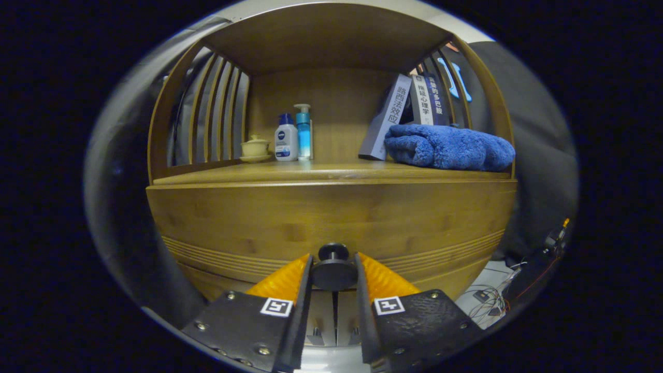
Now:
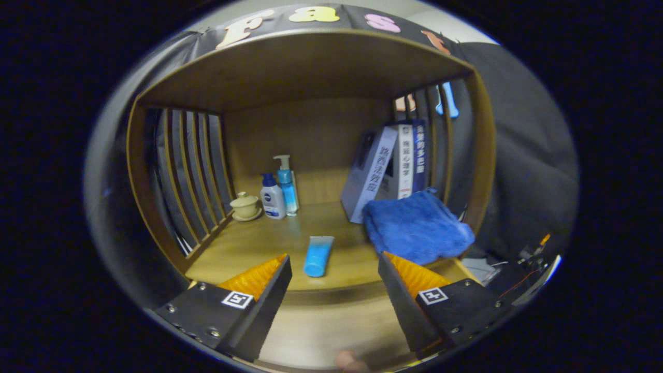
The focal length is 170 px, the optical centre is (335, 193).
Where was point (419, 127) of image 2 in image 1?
[431, 78]
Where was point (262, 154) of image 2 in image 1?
[283, 108]
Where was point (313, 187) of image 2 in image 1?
[330, 140]
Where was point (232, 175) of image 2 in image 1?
[249, 126]
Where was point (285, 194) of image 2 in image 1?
[300, 137]
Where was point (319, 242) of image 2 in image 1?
hidden
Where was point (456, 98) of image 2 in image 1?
[466, 82]
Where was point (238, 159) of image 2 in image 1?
[259, 112]
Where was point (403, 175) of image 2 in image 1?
[423, 113]
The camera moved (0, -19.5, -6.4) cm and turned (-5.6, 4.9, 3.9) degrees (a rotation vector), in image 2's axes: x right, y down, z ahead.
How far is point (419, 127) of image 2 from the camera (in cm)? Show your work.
In image 1: (431, 78)
Lens distortion: too large to triangulate
Depth ≈ 31.6 cm
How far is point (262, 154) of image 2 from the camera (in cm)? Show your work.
In image 1: (283, 108)
Lens distortion: too large to triangulate
Depth ≈ 45.8 cm
